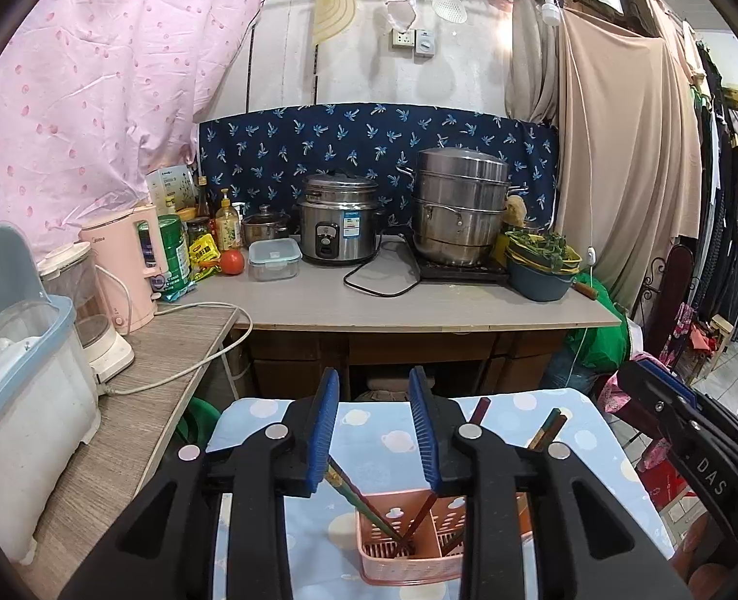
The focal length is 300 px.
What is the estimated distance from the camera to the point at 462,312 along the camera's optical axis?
0.684m

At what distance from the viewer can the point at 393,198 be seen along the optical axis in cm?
108.2

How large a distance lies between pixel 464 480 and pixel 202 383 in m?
0.752

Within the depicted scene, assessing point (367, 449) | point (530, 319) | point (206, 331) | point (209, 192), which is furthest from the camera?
point (209, 192)

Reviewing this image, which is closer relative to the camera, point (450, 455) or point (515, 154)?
point (450, 455)

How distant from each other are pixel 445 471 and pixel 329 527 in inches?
12.48

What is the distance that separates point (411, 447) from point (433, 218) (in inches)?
23.17

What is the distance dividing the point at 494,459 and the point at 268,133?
1153mm

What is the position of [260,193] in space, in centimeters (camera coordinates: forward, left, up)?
(106.1, 42.4, 41.6)

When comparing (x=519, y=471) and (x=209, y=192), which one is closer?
(x=519, y=471)

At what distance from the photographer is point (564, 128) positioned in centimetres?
81.5

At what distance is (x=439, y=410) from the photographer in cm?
9.1

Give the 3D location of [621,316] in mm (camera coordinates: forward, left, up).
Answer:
(872, -1010, -70)

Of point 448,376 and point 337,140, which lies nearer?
point 337,140

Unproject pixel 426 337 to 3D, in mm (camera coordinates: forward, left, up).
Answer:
(749, -147, -95)

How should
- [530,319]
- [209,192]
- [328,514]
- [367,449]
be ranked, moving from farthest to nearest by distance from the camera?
1. [209,192]
2. [530,319]
3. [367,449]
4. [328,514]

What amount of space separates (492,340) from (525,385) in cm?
29.3

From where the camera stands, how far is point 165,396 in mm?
358

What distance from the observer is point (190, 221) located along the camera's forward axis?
802mm

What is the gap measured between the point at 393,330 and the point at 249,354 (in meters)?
0.432

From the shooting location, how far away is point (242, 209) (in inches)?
40.72

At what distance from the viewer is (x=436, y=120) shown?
36.19 inches

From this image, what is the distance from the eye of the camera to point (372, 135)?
94.4 cm
